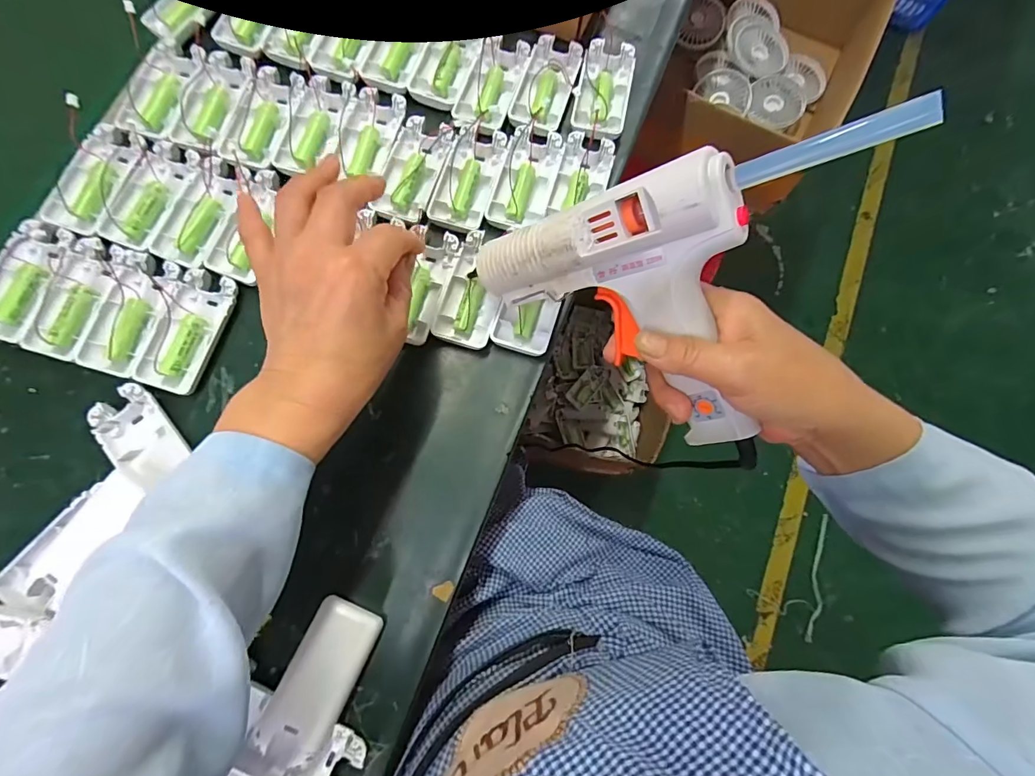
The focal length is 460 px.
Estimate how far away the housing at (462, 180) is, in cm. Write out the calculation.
Edges: (495, 131), (453, 230)
True size ≈ 9.1 cm
Size in pixels = sqrt((495 - 453)^2 + (230 - 131)^2) = 108 px
Distance from the camera = focal length * true size / size in pixels = 460 * 9.1 / 108 = 38.8 cm
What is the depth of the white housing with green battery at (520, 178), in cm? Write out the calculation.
Edges: (530, 128), (496, 228)
True size ≈ 9.0 cm
Size in pixels = sqrt((530 - 496)^2 + (228 - 128)^2) = 106 px
Distance from the camera = focal length * true size / size in pixels = 460 * 9.0 / 106 = 39.1 cm
